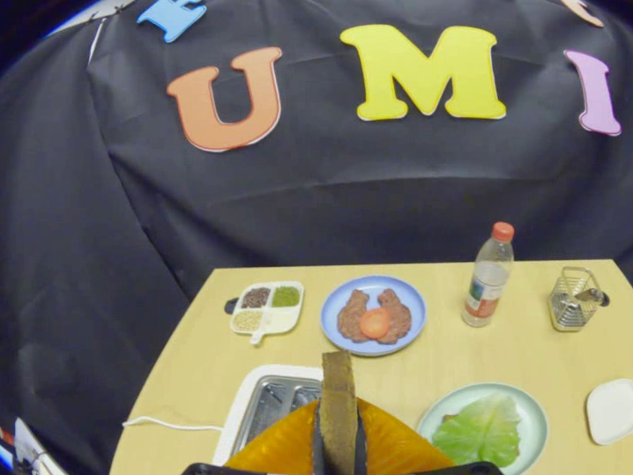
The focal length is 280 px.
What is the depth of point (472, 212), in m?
0.69
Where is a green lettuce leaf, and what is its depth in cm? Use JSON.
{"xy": [480, 430], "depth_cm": 30.5}
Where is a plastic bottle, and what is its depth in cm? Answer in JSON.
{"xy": [487, 278], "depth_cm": 41.6}
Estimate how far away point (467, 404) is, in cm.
36.7
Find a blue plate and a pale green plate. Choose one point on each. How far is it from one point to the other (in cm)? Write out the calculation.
Blue plate: pixel (333, 307), depth ≈ 58.0 cm
Pale green plate: pixel (534, 421), depth ≈ 29.8 cm
Difference across the image ≈ 36.1 cm
Depth difference = 58.0 - 29.8 = 28.2 cm
Straight-line distance = √(difference across the image² + depth difference²) = √(36.1² + 28.2²) = 45.8 cm
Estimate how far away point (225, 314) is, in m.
0.63
